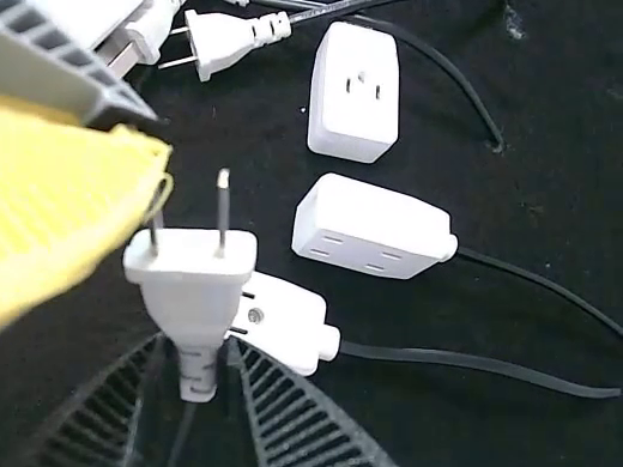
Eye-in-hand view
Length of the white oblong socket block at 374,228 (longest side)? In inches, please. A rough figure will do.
2
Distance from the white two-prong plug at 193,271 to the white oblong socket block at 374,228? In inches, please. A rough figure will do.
4
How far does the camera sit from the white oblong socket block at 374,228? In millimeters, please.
178
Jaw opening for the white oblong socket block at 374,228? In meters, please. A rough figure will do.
0.03
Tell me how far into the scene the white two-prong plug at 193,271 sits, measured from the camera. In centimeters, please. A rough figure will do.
10
